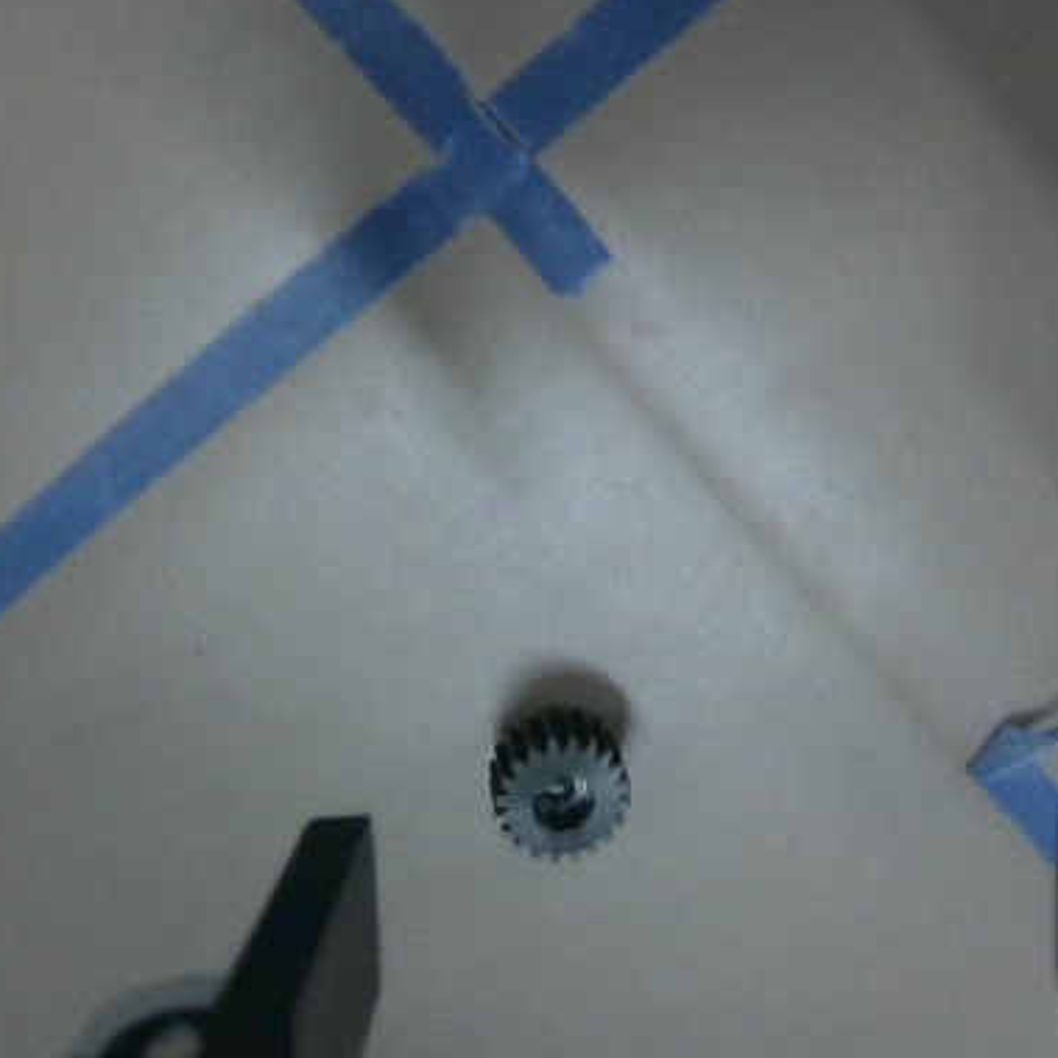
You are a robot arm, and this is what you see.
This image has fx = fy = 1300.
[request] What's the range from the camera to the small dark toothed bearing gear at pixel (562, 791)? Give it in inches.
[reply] 8.3 inches
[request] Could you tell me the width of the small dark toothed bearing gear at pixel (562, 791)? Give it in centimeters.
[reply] 2.2 centimeters
